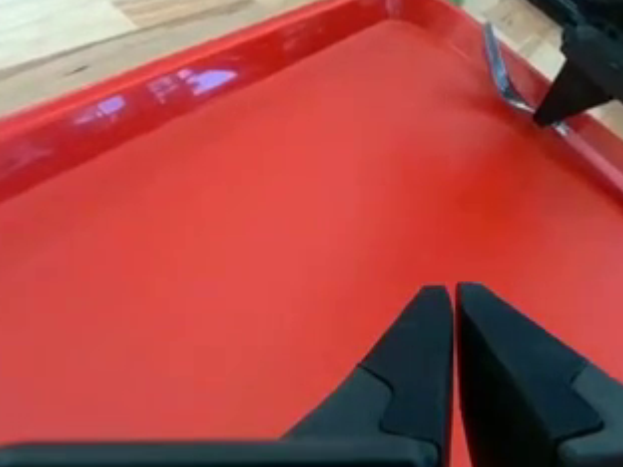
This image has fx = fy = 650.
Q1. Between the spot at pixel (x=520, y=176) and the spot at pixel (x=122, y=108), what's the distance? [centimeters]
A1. Approximately 25.0 cm.

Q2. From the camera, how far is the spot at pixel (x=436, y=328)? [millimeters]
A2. Depth: 85 mm.

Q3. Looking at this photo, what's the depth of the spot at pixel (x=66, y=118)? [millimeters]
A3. The camera is 272 mm from the spot at pixel (x=66, y=118).

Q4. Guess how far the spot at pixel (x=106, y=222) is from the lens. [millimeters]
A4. I'd estimate 271 mm.

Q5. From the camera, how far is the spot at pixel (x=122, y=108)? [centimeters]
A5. About 29.4 cm from the camera.

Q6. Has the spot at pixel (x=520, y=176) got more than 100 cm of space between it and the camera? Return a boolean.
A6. false

